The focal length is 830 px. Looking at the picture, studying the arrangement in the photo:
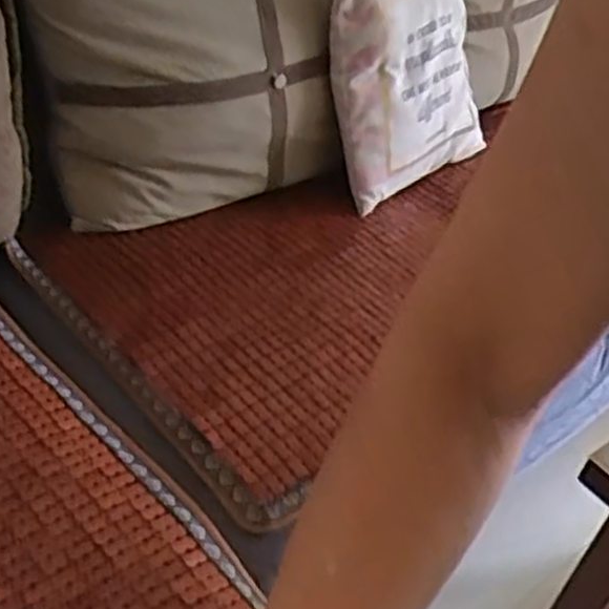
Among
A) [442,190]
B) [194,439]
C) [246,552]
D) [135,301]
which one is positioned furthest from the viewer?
[442,190]

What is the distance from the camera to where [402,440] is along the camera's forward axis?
13.26 inches

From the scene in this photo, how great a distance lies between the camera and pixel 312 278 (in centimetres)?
125.7

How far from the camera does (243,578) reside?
87.2cm

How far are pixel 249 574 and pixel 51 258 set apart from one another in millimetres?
590

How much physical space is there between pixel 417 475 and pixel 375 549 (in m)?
0.035

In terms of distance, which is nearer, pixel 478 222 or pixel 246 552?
pixel 478 222

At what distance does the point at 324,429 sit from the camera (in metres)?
1.023

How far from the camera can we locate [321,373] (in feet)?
3.625

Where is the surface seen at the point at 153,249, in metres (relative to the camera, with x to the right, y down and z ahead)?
(-0.235, -0.086, 1.282)

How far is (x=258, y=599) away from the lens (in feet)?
2.833

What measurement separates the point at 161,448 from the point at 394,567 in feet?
2.249

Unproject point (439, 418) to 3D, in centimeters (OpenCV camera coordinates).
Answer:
(5.4, 4.6, 33.6)

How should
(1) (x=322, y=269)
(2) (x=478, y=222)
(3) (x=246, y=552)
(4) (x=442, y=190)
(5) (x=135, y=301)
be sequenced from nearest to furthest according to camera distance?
(2) (x=478, y=222), (3) (x=246, y=552), (5) (x=135, y=301), (1) (x=322, y=269), (4) (x=442, y=190)

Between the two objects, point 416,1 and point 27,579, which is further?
point 416,1

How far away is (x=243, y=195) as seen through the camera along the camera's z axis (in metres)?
1.386

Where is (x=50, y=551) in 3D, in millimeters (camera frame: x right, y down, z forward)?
(-260, 254, 848)

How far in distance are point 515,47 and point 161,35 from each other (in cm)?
84.8

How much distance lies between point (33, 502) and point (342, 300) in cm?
52.9

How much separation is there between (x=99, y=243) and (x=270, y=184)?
31.1 cm

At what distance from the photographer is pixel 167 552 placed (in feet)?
2.854

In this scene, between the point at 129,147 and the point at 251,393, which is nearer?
the point at 251,393

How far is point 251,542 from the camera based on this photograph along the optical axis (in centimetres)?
91.7
